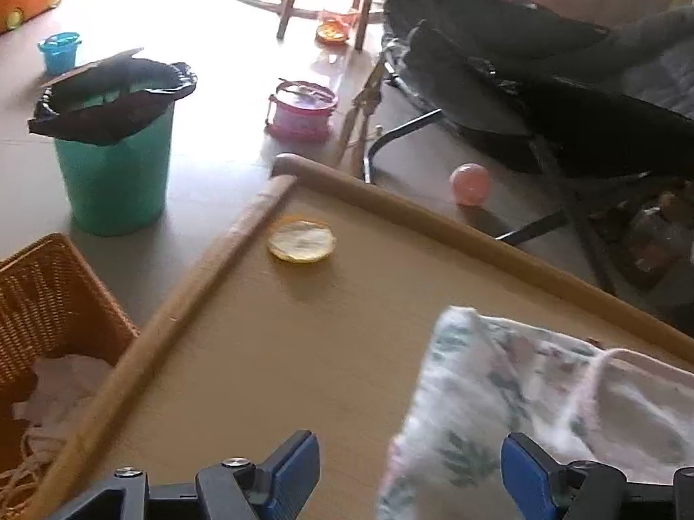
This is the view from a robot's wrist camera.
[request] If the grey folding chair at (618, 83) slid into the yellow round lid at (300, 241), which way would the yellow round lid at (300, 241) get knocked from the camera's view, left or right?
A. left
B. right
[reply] A. left
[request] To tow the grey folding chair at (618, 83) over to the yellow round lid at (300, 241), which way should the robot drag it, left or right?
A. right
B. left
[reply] B. left
